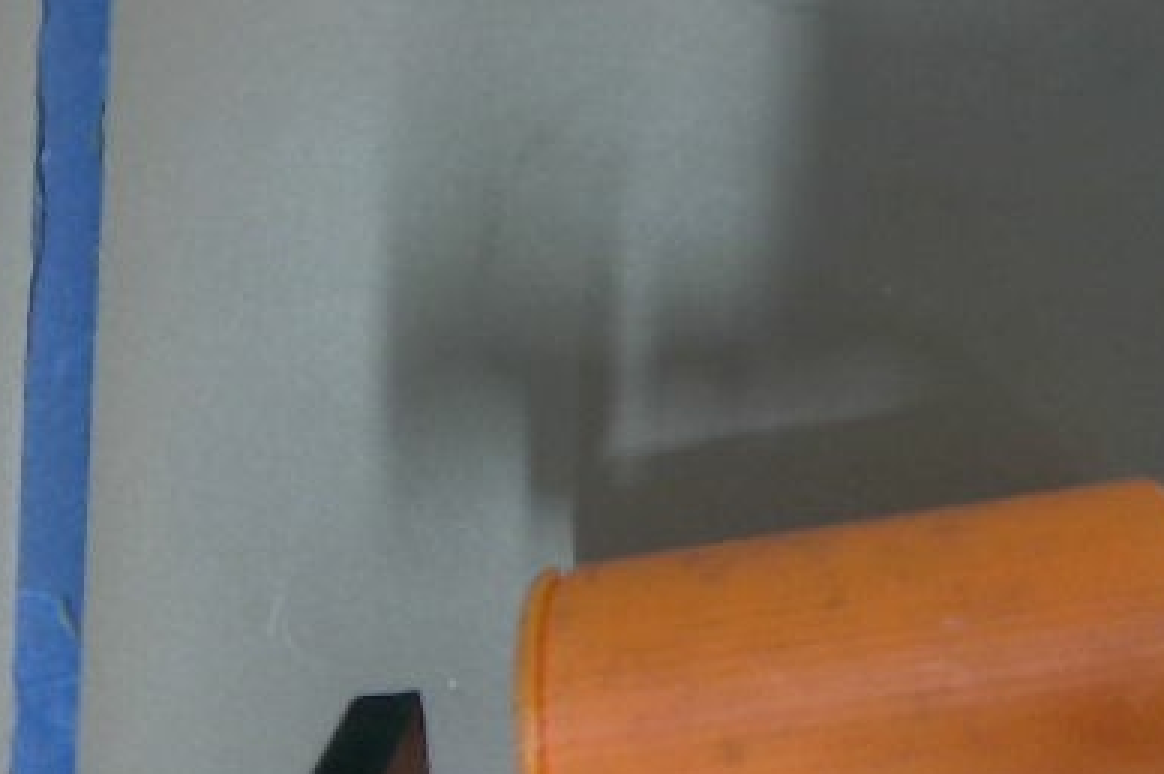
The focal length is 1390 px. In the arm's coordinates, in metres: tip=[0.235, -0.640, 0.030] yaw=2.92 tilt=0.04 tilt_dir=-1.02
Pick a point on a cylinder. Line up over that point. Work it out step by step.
Cylinder: at (883, 700)
Where the gripper would land: (838, 720)
Error right in the image ~ 0.005 m
Error up in the image ~ 0.003 m
Image right, in the arm's axes = (cos(yaw), sin(yaw)) = (cos(2.92), sin(2.92)) = (-0.976, 0.220)
Image up, in the arm's axes = (-sin(yaw), cos(yaw)) = (-0.220, -0.976)
Move = error right * image right + error up * image up = 0.005 * (-0.976, 0.220) + 0.003 * (-0.220, -0.976) = (-0.006, -0.002) m
Target = tip + move = (0.235, -0.640) + (-0.006, -0.002) = (0.229, -0.642) m
Distance to move = sqrt((-0.006)**2 + (-0.002)**2) = 0.006 m
Already lined up (within 0.02 m)? 0.006 < 0.02, so yes
